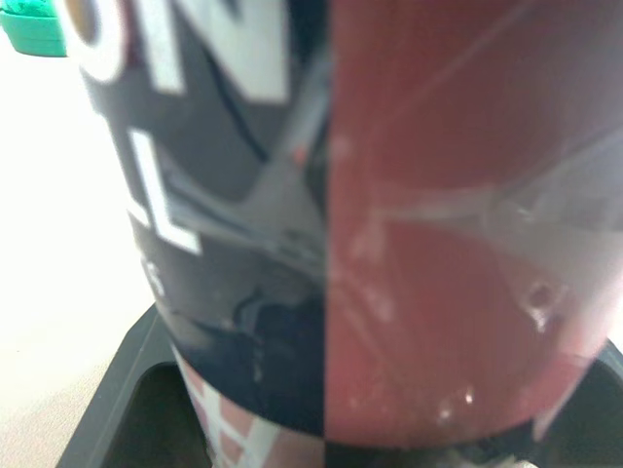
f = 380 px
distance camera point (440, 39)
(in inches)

1.5in

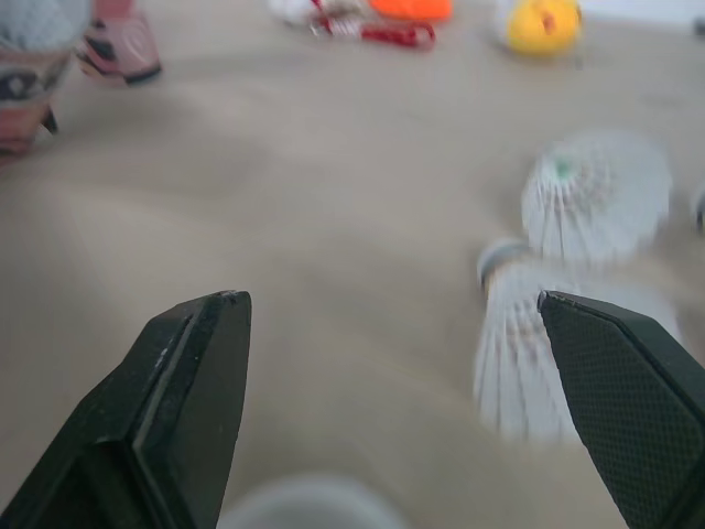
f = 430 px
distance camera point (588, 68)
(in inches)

15.4in

